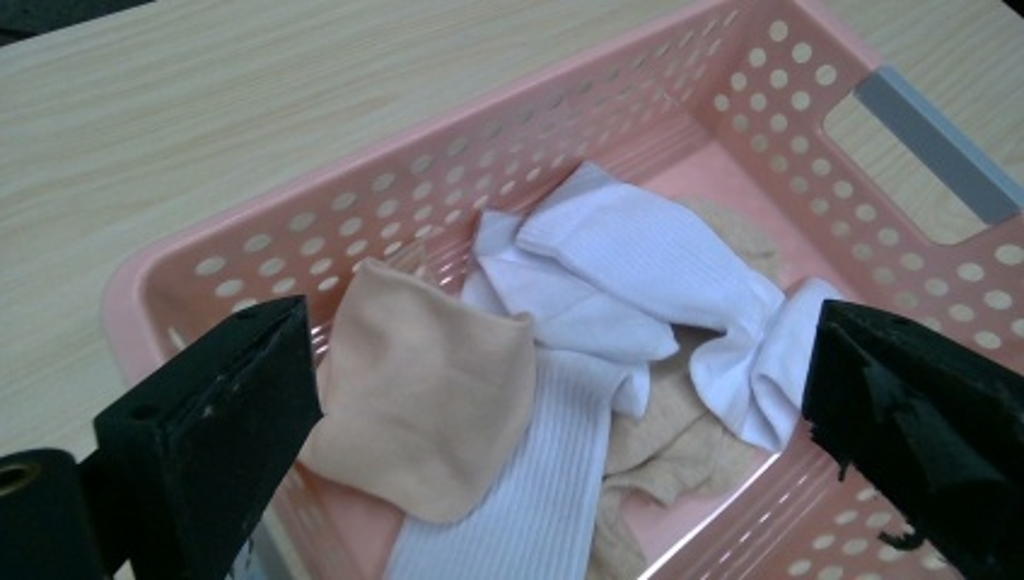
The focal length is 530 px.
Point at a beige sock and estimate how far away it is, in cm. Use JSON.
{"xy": [428, 368], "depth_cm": 17.9}
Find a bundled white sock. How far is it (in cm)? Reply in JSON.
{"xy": [619, 235], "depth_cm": 23.6}
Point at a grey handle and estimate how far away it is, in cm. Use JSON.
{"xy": [957, 163], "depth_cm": 21.3}
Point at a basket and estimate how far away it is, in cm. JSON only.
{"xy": [691, 102], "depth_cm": 29.2}
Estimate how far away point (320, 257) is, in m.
0.192
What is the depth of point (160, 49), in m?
0.268
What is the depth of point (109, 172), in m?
0.239
